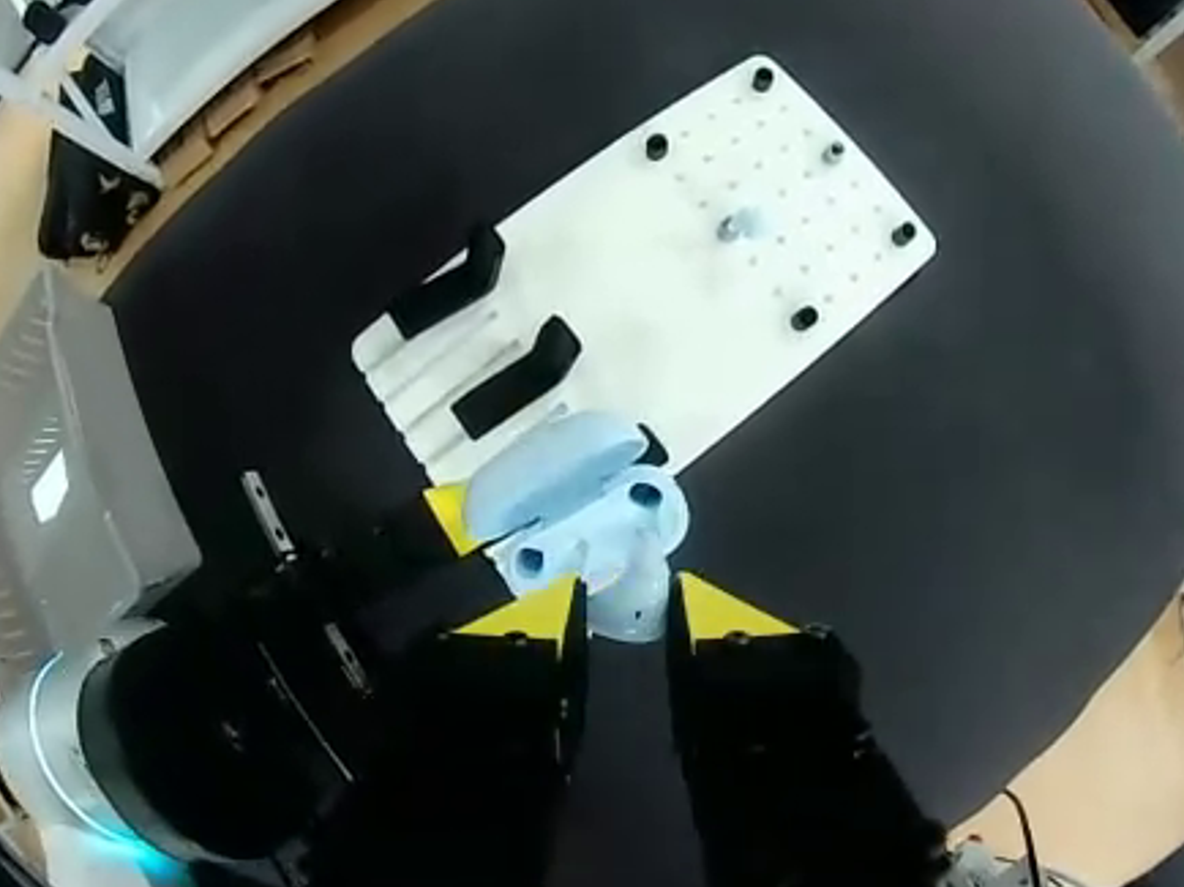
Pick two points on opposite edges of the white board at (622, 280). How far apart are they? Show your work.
Actual span ≈ 15.8 cm
Endpoints: (550, 188), (735, 424)
Span in pixels = √((735 - 550)² + (424 - 188)²) = 300 px
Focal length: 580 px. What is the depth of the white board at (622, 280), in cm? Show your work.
Distance from the camera = focal length · actual span / span in pixels = 580 · 15.8 / 300 = 30.5 cm
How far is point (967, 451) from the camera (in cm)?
28.7
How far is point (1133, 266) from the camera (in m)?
0.305
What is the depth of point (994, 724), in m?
0.267
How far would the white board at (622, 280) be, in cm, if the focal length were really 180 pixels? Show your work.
Distance from the camera = focal length · actual span / span in pixels = 180 · 15.8 / 300 = 9.5 cm
